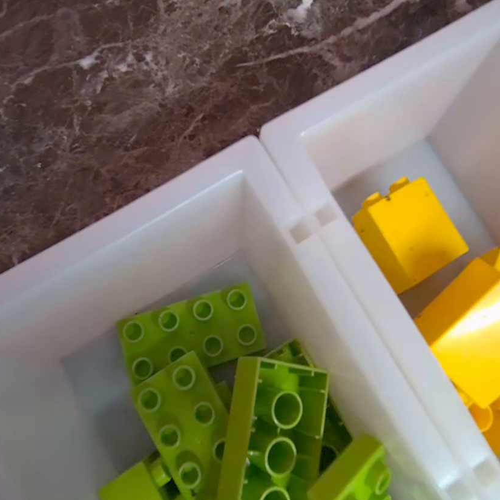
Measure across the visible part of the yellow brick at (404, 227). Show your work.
True size ~ 3.8 cm
Opposite edges: (385, 196), (433, 273)
Size in pixels = sqrt((433 - 385)**2 + (273 - 196)**2) = 91 px
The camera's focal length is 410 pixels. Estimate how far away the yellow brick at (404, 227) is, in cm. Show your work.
Distance = focal length * true size / size in pixels = 410 * 3.8 / 91 = 17.1 cm
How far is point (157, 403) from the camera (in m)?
0.169
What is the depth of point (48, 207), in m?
0.206
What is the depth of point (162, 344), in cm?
18.6
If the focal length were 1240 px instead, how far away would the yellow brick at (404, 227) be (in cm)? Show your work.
Distance = focal length * true size / size in pixels = 1240 * 3.8 / 91 = 51.8 cm
